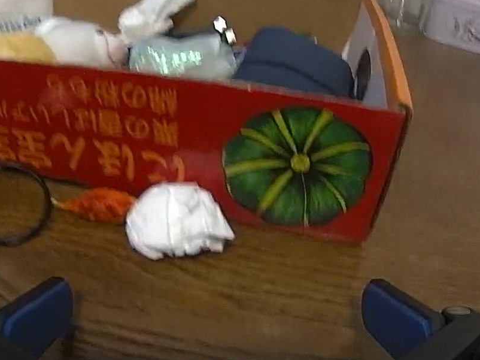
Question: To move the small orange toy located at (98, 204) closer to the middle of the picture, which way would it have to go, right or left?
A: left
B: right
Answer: B: right

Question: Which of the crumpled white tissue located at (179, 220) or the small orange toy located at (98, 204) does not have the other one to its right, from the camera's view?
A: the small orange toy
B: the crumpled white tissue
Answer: B: the crumpled white tissue

